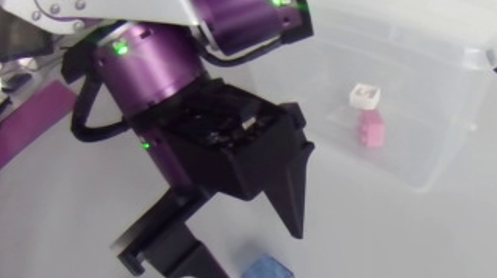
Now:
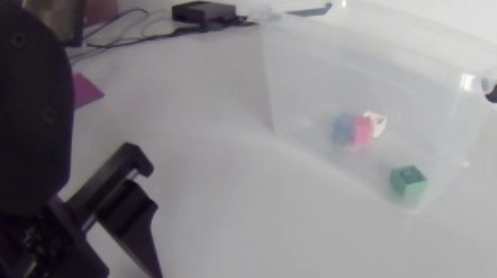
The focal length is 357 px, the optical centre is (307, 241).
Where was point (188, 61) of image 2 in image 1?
hidden
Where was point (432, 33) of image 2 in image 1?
out of view
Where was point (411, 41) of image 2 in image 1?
[403, 1]
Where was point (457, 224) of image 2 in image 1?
[469, 199]
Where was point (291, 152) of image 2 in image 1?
hidden
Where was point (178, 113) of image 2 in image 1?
hidden
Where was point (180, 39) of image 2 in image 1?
hidden
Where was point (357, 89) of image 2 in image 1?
[348, 67]
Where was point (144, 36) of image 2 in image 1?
hidden
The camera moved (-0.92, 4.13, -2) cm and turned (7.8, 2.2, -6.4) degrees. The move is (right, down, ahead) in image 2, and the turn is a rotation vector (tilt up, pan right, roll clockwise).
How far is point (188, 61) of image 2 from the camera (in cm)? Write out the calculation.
In image 1: hidden, so can't triangulate
Depth: about 68.7 cm
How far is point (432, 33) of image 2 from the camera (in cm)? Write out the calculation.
In image 1: out of view, so can't triangulate
Depth: about 37.9 cm
